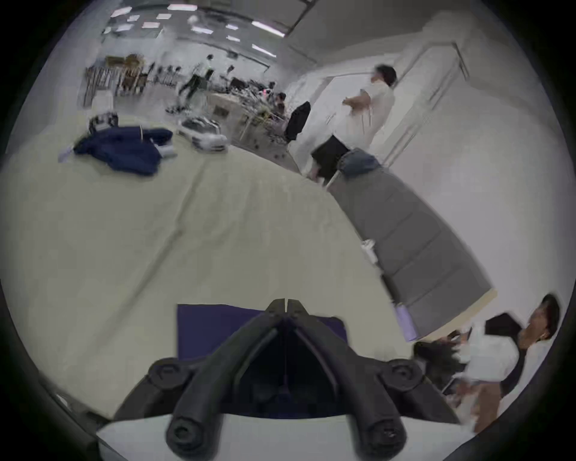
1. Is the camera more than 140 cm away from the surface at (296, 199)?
nope
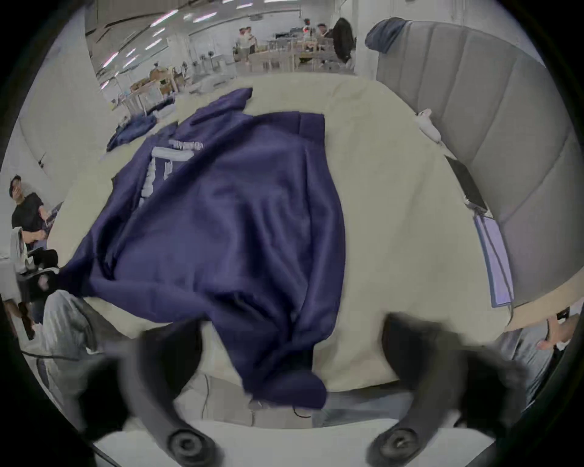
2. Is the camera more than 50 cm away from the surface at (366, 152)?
nope
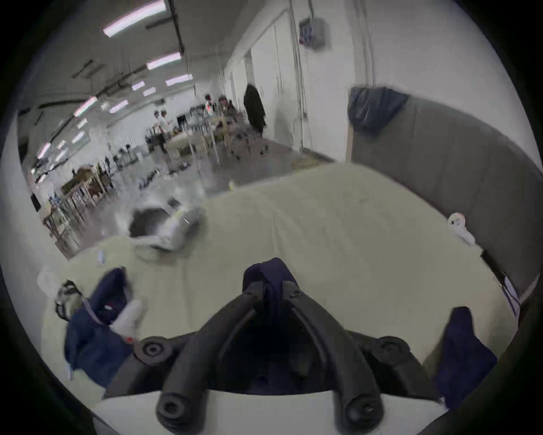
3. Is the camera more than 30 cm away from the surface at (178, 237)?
yep
